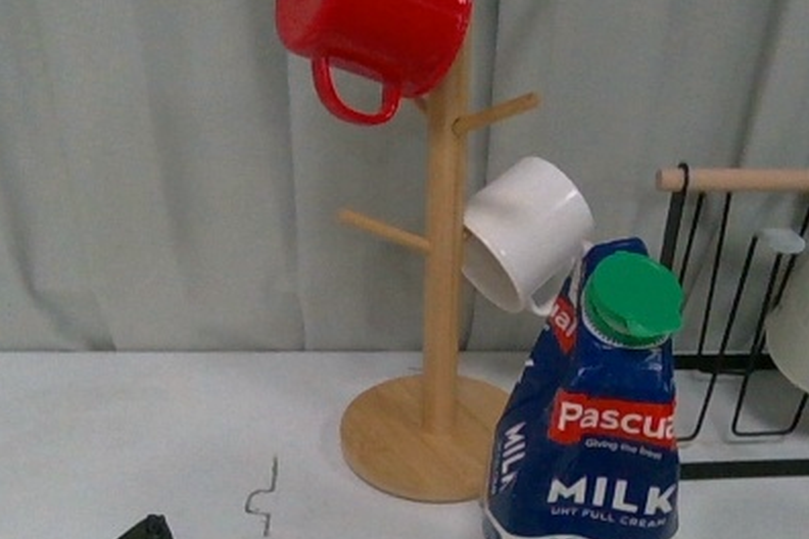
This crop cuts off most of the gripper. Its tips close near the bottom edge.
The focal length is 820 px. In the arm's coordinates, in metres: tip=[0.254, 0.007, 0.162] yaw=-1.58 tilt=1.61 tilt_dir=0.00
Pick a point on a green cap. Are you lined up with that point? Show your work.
Green cap: pixel (634, 292)
Going straight down, the gripper lands: below the image
Error right in the image ≈ 0.062 m
Error up in the image ≈ 0.165 m
Image right, in the arm's axes = (cos(yaw), sin(yaw)) = (cos(-1.58), sin(-1.58)) = (-0.009, -1.000)
Image up, in the arm's axes = (-sin(yaw), cos(yaw)) = (1.000, -0.009)
Move = error right · image right + error up · image up = 0.062 · (-0.009, -1.000) + 0.165 · (1.000, -0.009) = (0.164, -0.063) m
Target = tip + move = (0.254, 0.007) + (0.164, -0.063) = (0.418, -0.056) m
Length of the move = √(0.164² + (-0.063)²) = 0.176 m
Lined up (within 0.02 m)? 0.176 ≥ 0.02, so no
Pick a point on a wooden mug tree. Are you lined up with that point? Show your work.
Wooden mug tree: pixel (415, 433)
Going straight down, the gripper lands: below the image
Error right in the image ≈ -0.003 m
Error up in the image ≈ 0.359 m
Image right, in the arm's axes = (cos(yaw), sin(yaw)) = (cos(-1.58), sin(-1.58)) = (-0.009, -1.000)
Image up, in the arm's axes = (-sin(yaw), cos(yaw)) = (1.000, -0.009)
Move = error right · image right + error up · image up = -0.003 · (-0.009, -1.000) + 0.359 · (1.000, -0.009) = (0.359, 0.000) m
Target = tip + move = (0.254, 0.007) + (0.359, 0.000) = (0.613, 0.007) m
Length of the move = √(0.359² + 0.000²) = 0.359 m
Lined up (within 0.02 m)? 0.359 ≥ 0.02, so no
